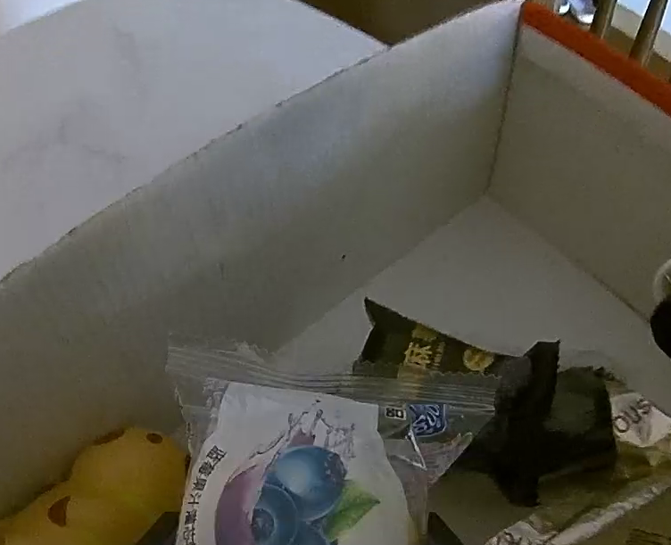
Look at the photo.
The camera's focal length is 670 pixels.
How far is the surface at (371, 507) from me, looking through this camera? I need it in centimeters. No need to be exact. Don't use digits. Twelve centimetres
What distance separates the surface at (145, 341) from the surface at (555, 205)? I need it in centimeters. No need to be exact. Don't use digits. Eighteen centimetres
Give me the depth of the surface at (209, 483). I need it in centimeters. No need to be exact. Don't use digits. Twelve centimetres
